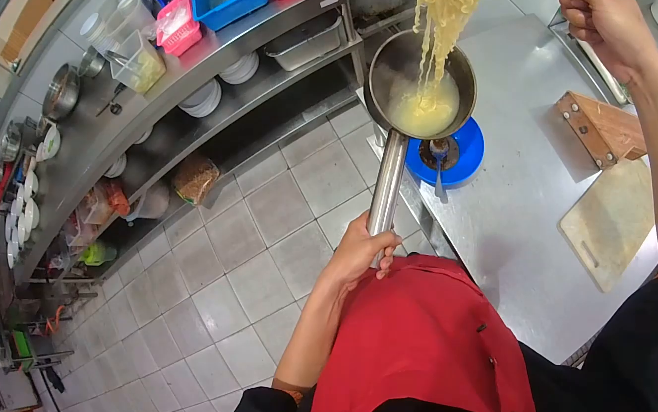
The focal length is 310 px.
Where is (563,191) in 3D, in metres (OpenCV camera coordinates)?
(0.517, -0.030, 0.533)

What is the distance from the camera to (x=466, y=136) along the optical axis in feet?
1.832

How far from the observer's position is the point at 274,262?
156.0 centimetres

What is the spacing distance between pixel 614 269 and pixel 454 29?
657 millimetres

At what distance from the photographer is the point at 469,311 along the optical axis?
342 mm

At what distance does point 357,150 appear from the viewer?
1537mm

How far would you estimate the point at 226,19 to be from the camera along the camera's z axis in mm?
766

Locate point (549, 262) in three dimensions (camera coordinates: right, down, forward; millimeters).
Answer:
(464, 128, 520)

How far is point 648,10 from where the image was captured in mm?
520

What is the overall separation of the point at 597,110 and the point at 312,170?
1297mm

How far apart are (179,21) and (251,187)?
102.3 centimetres

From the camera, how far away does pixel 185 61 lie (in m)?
0.835

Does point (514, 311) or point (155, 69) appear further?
point (155, 69)

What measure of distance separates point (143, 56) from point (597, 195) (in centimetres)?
135.8

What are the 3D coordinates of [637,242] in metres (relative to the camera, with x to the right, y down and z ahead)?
(0.751, 0.105, 0.459)

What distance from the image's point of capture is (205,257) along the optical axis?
1.648 metres

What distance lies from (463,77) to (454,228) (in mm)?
298

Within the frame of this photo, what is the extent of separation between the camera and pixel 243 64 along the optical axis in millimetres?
1043

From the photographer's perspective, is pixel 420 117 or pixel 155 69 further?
pixel 155 69

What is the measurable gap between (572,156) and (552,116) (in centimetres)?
11.3

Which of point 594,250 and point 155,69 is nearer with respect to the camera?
point 594,250
